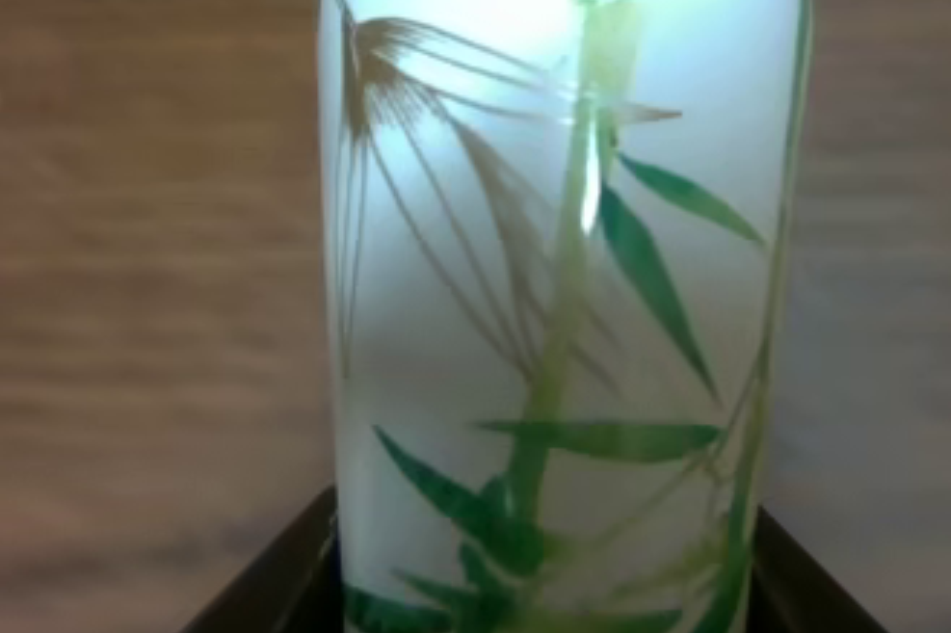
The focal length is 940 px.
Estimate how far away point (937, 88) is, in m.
0.123
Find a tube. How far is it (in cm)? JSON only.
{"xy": [565, 21], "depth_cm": 6.7}
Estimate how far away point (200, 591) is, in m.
0.114
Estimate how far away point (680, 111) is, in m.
0.068
